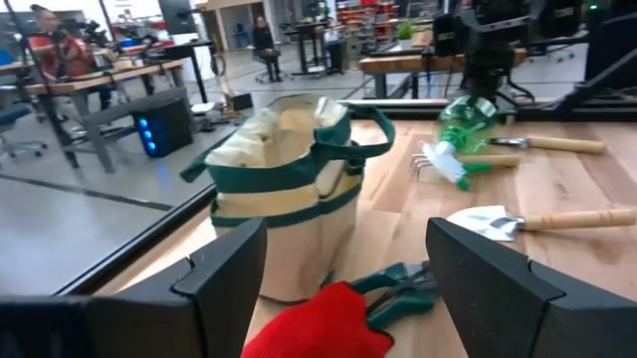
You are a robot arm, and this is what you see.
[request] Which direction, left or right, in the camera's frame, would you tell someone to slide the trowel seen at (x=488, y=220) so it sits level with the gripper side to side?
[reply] left
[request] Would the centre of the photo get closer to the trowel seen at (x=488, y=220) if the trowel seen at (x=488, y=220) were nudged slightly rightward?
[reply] no
